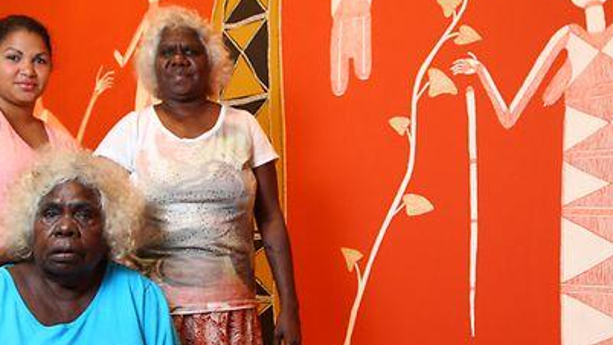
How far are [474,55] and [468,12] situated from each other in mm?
109

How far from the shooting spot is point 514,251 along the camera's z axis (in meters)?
1.56

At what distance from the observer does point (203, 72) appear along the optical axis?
1.54m

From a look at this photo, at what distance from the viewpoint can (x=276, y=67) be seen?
219cm

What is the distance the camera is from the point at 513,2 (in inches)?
64.3

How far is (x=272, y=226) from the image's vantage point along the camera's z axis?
1565 millimetres

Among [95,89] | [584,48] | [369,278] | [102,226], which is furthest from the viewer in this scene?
[95,89]

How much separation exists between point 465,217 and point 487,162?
0.14 metres

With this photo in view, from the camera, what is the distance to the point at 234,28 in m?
2.37

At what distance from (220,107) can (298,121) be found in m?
0.57

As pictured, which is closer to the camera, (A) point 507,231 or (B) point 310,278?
(A) point 507,231

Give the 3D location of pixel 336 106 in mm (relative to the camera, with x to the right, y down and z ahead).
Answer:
(86, -189, 1994)

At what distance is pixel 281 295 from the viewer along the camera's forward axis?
5.03ft

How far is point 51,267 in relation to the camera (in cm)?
118

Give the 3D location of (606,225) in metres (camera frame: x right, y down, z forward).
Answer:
(0.62, 0.11, 1.43)

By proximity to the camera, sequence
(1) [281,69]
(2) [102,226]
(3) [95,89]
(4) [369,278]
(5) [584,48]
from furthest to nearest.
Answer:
(3) [95,89] > (1) [281,69] > (4) [369,278] > (5) [584,48] > (2) [102,226]

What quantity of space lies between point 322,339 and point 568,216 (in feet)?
2.59

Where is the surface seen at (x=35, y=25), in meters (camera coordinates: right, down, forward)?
(-0.64, -0.35, 1.69)

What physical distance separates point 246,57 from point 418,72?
71cm

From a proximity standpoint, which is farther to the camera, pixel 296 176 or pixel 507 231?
pixel 296 176

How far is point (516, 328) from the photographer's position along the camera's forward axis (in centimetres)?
154

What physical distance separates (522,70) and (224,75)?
0.69m

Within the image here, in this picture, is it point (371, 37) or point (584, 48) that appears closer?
point (584, 48)
